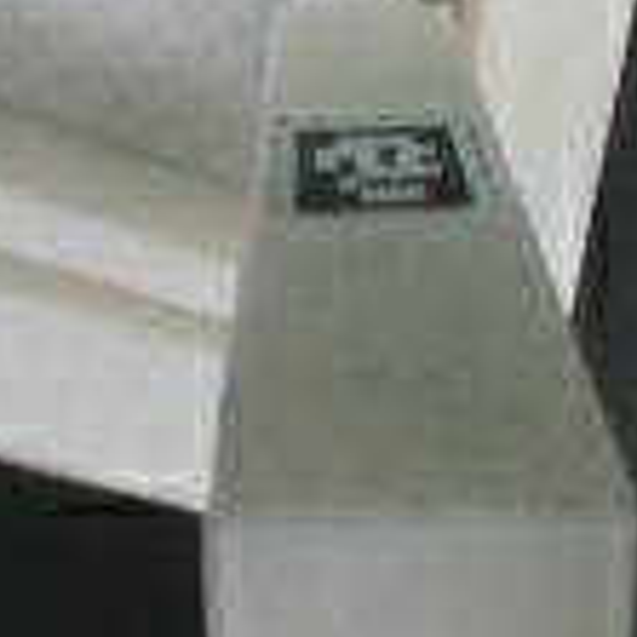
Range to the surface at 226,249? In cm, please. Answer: 17.4 cm
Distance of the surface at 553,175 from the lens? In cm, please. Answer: 17.1 cm
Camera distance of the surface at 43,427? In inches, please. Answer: 7.0 in
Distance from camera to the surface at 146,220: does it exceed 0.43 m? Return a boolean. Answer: false
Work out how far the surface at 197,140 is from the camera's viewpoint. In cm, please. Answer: 19.6 cm
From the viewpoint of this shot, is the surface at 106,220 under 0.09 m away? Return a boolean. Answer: false
